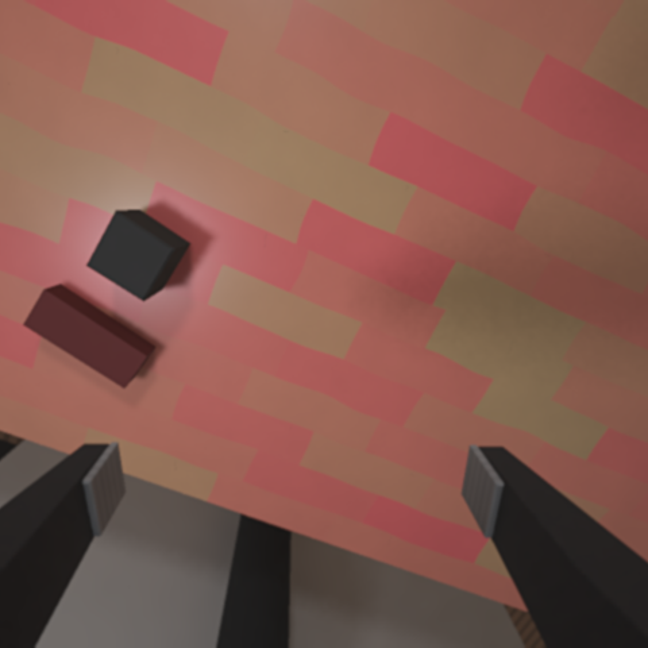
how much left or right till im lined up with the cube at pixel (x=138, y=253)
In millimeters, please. left by 90 millimeters
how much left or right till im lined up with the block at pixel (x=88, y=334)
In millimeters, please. left by 136 millimeters
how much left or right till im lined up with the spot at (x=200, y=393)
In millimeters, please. left by 71 millimeters
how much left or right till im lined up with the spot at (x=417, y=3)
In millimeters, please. right by 69 millimeters
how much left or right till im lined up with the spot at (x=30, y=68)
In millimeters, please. left by 155 millimeters
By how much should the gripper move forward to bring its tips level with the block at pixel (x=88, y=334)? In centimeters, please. 15.3 centimeters
